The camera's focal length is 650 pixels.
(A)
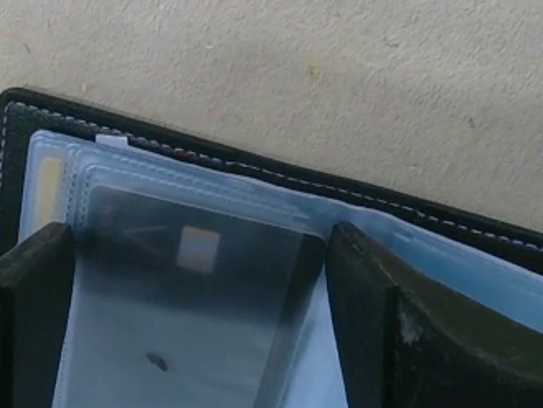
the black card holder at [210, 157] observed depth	14.9 cm.
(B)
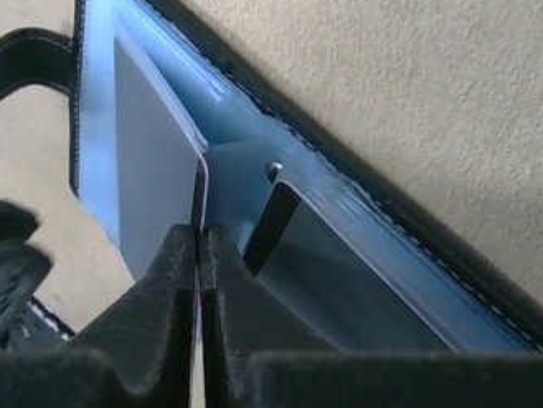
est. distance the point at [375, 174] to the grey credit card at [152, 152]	5.8 cm.
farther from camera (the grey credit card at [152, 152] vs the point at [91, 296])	The point at [91, 296].
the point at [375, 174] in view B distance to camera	12.8 cm.
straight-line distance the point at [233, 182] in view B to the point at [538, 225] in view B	6.1 cm.
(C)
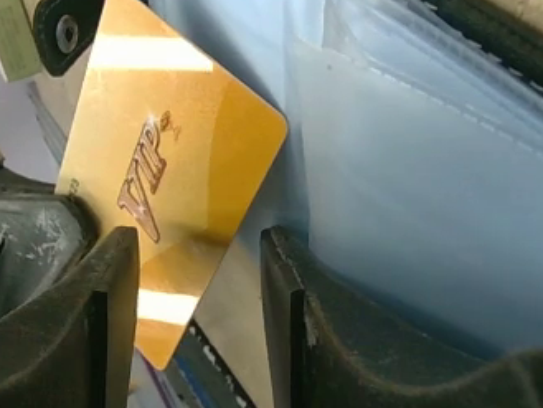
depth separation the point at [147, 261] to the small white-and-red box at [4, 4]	32.6 cm.
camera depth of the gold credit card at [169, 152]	14.4 cm.
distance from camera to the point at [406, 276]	11.1 cm.
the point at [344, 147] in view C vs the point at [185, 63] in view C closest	The point at [344, 147] in view C.
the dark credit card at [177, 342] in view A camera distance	16.1 cm.
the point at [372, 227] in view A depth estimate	14.8 cm.
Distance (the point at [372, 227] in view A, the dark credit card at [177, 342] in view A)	5.6 cm.
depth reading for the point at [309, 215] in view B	13.2 cm.
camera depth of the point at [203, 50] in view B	13.9 cm.
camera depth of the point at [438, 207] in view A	14.9 cm.
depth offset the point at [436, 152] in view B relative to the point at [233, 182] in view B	-2.5 cm.
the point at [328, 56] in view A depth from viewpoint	13.9 cm.
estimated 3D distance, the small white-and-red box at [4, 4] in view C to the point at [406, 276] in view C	47.6 cm.
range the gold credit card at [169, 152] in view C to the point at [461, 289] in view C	7.2 cm.
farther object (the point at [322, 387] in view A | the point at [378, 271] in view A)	The point at [322, 387] in view A.
